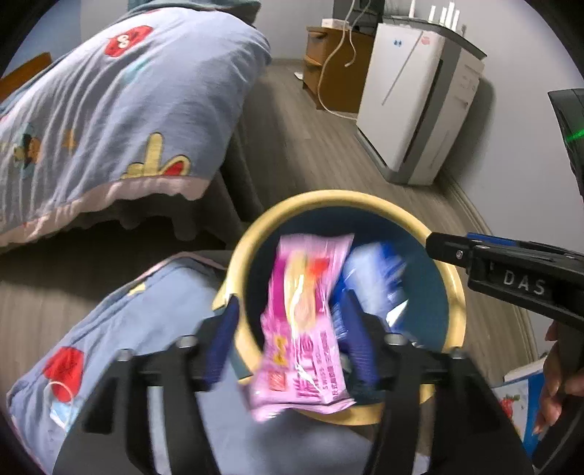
Does the point at (310, 420) fall at a range of less than 8 centimetres from the camera?
No
How far into the scene is the point at (203, 255), counting from the camera?
Roughly 28.8 centimetres
What is the distance between the camera and the point at (217, 120)?
Roughly 17.2 centimetres
How far does the point at (176, 234) lie from the point of view of this shot?
Roughly 36.6 centimetres
hey which is further back, the point at (362, 365) or the point at (164, 174)
The point at (164, 174)
Please give distance of the point at (310, 420) from the point at (176, 234).
Roughly 35.3 centimetres
Distance of the point at (191, 135) relative to the point at (164, 174)?
Roughly 4.0 centimetres
Quick check: how far is the point at (217, 120) from the point at (362, 365)?
Roughly 20.6 centimetres
